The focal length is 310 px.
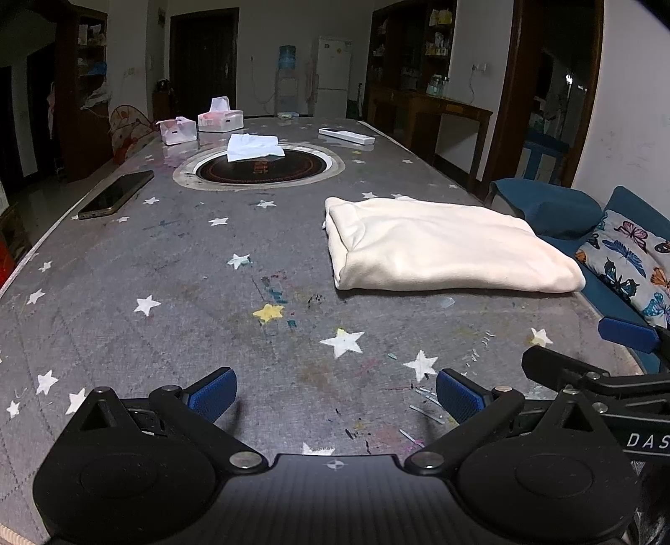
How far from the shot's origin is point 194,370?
0.180 m

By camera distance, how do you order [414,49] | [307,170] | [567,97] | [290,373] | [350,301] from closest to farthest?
1. [290,373]
2. [350,301]
3. [307,170]
4. [567,97]
5. [414,49]

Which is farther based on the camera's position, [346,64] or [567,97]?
[346,64]

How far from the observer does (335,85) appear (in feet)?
12.346

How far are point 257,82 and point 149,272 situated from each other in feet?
15.990

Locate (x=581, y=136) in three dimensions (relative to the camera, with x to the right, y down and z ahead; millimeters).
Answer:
(1487, -967, 1266)

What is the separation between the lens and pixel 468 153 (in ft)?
7.894

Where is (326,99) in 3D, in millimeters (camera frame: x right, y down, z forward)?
(-147, -2829, 3881)

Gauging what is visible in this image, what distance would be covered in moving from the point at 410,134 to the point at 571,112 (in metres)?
2.450

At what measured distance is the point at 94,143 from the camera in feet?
8.288

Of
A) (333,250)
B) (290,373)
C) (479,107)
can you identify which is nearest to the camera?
(290,373)

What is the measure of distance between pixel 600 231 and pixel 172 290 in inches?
63.33

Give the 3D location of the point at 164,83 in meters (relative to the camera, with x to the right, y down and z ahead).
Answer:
(-2.384, -2.921, 3.060)

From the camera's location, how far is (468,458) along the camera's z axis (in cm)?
5.7

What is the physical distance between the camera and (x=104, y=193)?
1.281 feet

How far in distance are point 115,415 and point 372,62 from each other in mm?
5247

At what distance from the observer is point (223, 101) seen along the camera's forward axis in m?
0.735

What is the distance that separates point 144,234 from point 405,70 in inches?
182.60

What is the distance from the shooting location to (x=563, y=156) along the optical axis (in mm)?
2443

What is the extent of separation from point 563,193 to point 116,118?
453.3cm

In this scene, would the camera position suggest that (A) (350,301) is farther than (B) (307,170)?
No

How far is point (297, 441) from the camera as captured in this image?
15.4 cm
